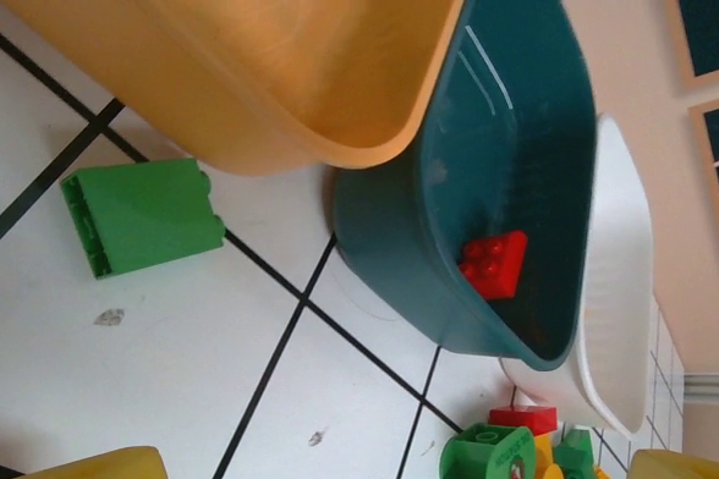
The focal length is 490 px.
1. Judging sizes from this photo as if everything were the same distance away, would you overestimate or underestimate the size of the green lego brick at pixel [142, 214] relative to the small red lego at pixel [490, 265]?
Overestimate
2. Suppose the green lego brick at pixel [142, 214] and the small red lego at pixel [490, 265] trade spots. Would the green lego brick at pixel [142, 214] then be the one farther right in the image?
Yes
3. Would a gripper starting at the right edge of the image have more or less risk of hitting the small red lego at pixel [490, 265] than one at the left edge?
More
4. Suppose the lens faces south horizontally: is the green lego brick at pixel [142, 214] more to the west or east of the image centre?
East
